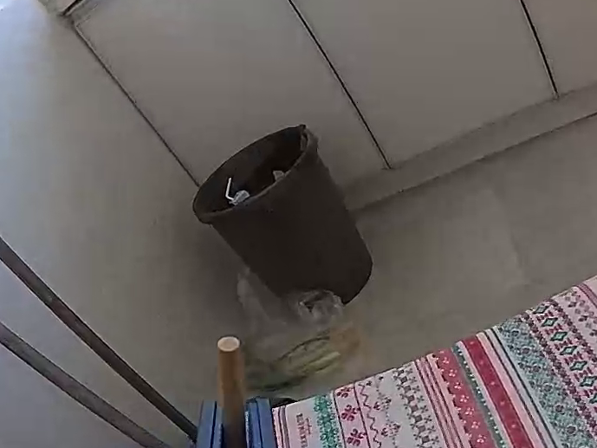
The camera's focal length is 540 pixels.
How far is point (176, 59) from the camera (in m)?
1.013
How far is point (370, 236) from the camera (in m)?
1.116
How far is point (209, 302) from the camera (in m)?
1.081
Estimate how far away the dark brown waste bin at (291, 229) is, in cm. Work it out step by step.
Real size ≈ 21.6 cm
Edges: (235, 251), (343, 201)
Size in pixels = √((343 - 235)² + (251 - 201)²) = 119 px
Distance from the camera = focal length · real size / size in pixels = 540 · 21.6 / 119 = 98.0 cm
